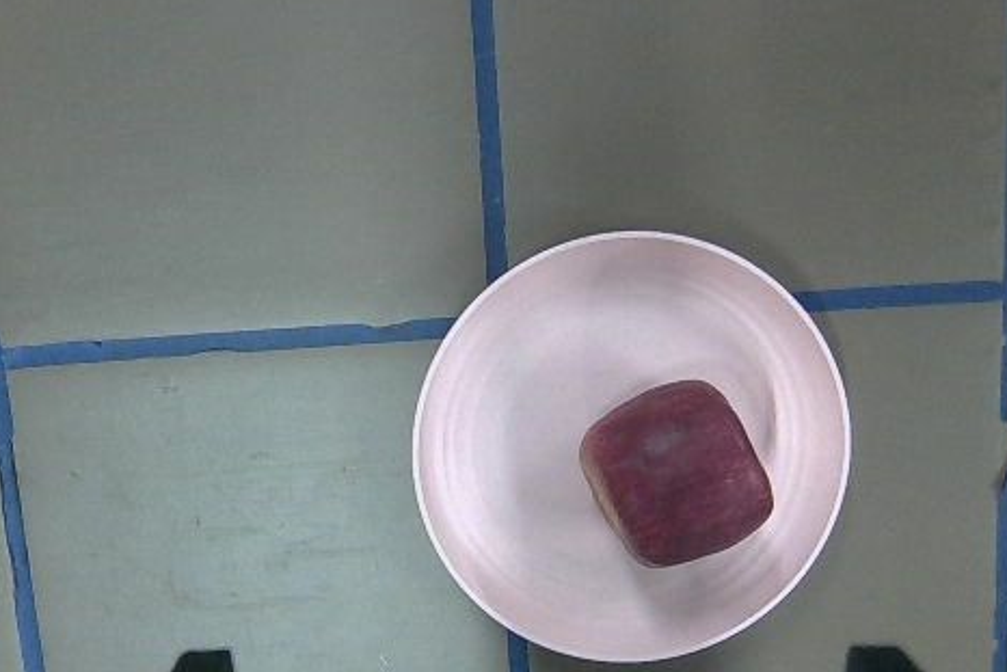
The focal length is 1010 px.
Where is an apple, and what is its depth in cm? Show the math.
Position in the image: (675, 469)
Opposite edges: (635, 395), (715, 554)
Span in pixels = sqrt((715 - 635)**2 + (554 - 395)**2) = 178 px
True span ~ 7.3 cm
Distance from the camera = focal length * true span / span in pixels = 1010 * 7.3 / 178 = 41.4 cm
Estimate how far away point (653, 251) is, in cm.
44.5
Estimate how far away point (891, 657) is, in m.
0.137
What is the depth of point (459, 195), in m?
0.460
